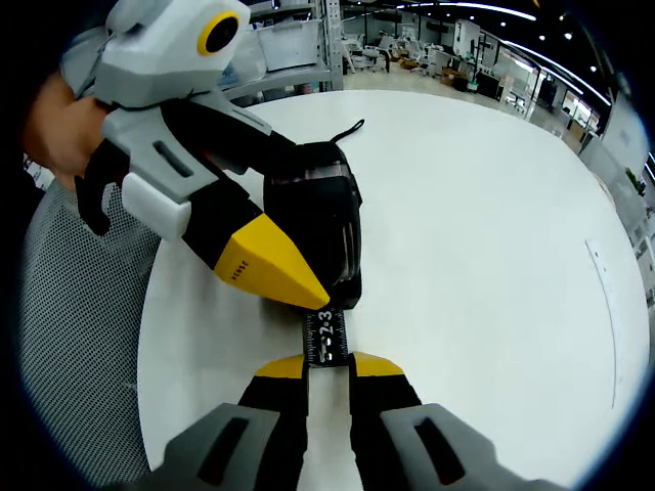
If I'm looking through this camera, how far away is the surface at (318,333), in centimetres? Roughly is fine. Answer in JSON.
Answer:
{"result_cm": 11}
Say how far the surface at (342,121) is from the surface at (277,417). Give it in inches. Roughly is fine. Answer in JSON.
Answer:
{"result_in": 14}
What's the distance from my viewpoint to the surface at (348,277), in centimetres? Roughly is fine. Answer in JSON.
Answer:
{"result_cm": 11}
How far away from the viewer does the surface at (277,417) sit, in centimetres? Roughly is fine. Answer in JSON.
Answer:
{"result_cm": 5}
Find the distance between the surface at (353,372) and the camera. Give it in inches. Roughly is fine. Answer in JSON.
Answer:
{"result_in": 3}
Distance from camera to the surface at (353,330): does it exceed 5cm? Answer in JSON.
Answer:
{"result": true}
